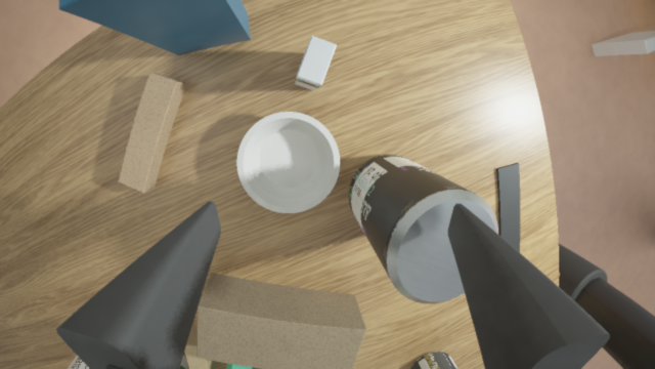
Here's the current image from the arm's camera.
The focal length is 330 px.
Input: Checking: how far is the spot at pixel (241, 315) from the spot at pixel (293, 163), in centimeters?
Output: 12
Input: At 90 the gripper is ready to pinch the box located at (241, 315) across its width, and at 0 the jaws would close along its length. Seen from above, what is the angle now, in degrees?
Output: 12
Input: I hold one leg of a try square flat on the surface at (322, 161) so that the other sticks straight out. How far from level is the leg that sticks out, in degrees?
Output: 25
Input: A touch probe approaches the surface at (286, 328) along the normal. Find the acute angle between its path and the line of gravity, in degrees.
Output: 1
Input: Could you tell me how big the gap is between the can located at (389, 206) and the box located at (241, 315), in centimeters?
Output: 7
